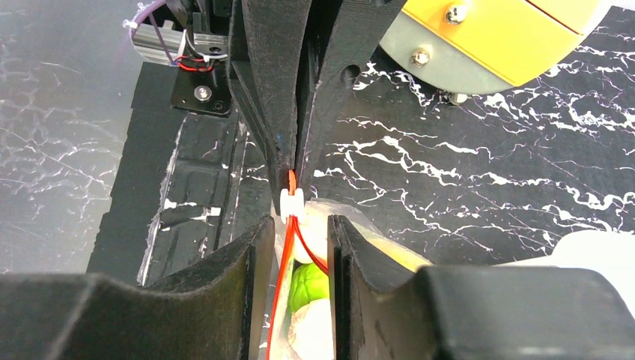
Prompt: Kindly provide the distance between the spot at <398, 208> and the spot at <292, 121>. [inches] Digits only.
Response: 11.7

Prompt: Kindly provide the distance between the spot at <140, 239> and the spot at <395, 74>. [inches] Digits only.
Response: 15.2

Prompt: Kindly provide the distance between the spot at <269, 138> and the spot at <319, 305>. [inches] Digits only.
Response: 6.5

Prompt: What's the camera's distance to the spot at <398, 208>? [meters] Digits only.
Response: 0.405

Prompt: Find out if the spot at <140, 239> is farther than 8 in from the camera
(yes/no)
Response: yes

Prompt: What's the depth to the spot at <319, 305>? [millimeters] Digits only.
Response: 258

